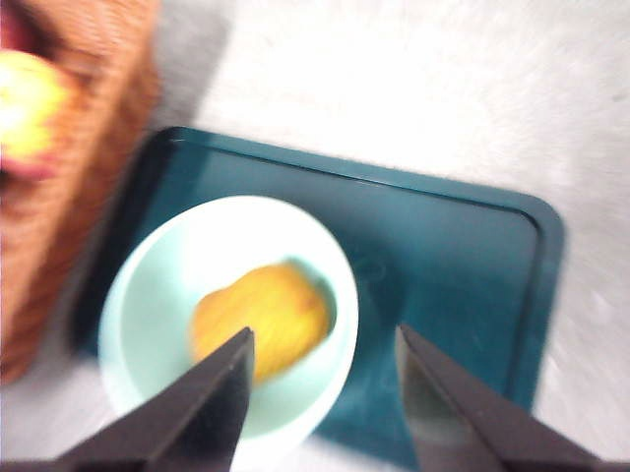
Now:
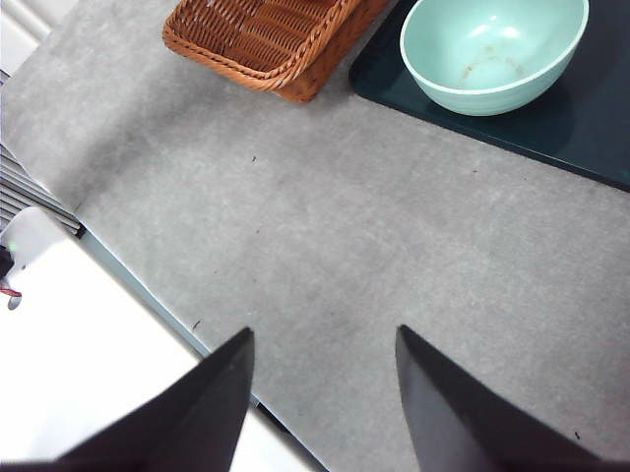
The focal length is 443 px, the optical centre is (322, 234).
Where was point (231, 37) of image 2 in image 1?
out of view
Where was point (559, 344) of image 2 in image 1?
out of view
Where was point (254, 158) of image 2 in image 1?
out of view
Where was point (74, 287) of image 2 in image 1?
out of view
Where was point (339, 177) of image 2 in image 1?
out of view
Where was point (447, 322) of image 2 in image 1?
out of view
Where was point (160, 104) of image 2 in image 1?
out of view
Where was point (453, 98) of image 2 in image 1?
hidden
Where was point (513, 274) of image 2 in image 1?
out of view
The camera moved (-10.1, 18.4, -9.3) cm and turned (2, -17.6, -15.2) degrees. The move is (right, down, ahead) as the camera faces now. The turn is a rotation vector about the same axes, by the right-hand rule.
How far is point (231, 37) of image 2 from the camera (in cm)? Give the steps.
Match in image 1: out of view, so can't triangulate
Estimated depth ≈ 48.0 cm
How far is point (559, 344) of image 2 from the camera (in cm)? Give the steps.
Match in image 1: out of view, so can't triangulate
Estimated depth ≈ 26.3 cm
